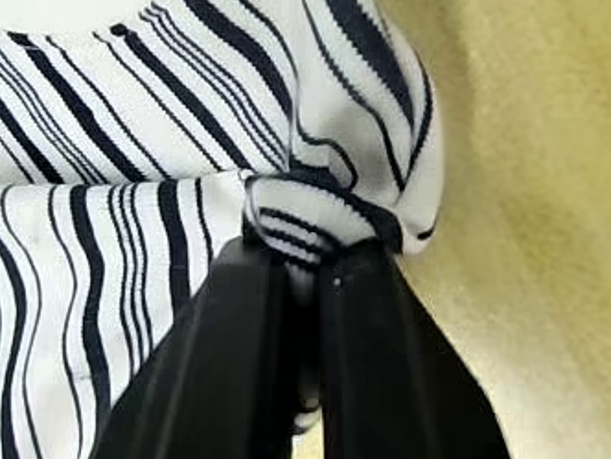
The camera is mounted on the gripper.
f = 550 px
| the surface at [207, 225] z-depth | 110 millimeters. |
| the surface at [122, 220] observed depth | 116 millimeters. |
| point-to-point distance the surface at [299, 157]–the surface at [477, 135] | 41 millimeters. |
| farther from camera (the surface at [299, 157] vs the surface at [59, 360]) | The surface at [59, 360]. |
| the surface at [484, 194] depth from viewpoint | 112 millimeters. |
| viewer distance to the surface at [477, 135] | 109 millimeters. |
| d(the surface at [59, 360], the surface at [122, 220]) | 38 millimeters. |
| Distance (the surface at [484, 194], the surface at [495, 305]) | 25 millimeters. |
